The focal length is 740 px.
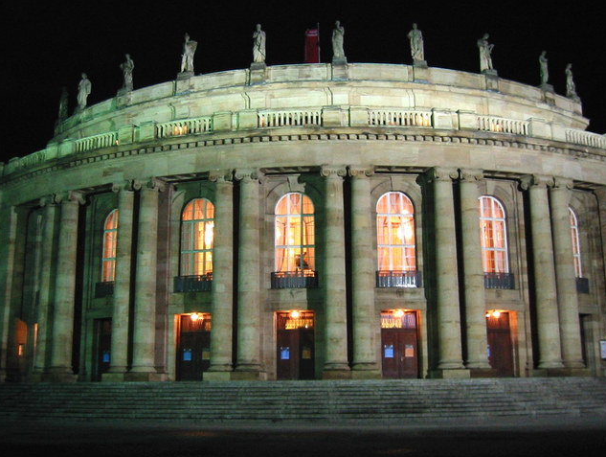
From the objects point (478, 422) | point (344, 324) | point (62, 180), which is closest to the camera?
point (478, 422)

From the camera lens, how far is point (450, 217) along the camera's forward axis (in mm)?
33548

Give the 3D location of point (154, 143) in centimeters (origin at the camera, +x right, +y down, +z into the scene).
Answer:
(-710, -407, 3522)

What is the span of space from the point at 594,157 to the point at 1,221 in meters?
32.3

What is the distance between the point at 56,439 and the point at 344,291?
50.1 feet

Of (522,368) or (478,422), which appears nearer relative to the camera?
(478,422)

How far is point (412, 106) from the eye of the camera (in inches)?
1536

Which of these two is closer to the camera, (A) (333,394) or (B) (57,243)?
(A) (333,394)

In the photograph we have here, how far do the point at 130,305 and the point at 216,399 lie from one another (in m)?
10.0

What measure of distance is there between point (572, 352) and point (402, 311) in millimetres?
8130

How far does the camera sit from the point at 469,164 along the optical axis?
1347 inches

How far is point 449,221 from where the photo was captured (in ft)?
110

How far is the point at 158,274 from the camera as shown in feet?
117

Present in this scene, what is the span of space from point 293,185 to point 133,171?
25.9 ft

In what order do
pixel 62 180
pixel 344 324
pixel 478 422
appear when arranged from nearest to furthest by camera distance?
pixel 478 422 < pixel 344 324 < pixel 62 180

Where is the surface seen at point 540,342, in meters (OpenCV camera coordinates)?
(11.09, 5.32, 34.25)

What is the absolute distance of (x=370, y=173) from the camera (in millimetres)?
33643

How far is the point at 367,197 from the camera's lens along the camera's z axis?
33.4 meters

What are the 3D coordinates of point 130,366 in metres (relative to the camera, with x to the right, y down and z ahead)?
(-8.17, 6.53, 34.88)

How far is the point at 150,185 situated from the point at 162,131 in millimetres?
2774

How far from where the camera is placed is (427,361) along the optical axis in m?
33.8

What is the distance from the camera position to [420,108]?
3838 cm
